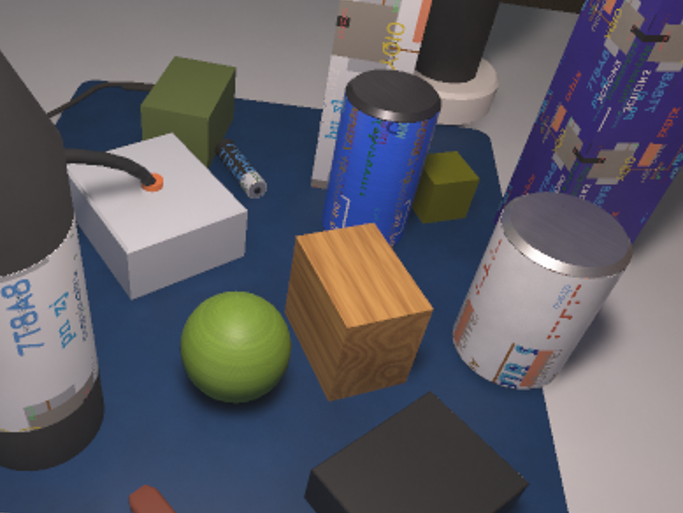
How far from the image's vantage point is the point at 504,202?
22.31 inches

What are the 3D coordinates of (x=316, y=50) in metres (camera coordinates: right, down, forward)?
(-0.029, -0.231, 0.775)

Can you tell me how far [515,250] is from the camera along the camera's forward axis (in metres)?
0.395

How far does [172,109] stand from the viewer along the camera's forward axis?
547 mm

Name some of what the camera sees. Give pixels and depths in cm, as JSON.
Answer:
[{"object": "can", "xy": [380, 151], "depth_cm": 46.8}, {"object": "block", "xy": [192, 106], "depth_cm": 55.5}, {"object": "battery", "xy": [241, 169], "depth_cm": 56.0}]

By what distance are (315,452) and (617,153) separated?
0.273 metres

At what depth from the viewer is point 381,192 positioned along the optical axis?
490 millimetres

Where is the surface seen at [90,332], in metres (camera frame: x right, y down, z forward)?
(-0.130, 0.039, 0.336)

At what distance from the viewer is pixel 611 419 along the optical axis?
45.3cm

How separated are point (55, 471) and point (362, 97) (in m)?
0.302

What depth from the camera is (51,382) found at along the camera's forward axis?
1.029 feet

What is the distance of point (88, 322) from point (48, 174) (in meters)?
0.102

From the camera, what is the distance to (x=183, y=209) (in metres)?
0.464

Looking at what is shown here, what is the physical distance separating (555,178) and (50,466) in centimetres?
38.0

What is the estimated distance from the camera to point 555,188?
1.625 ft
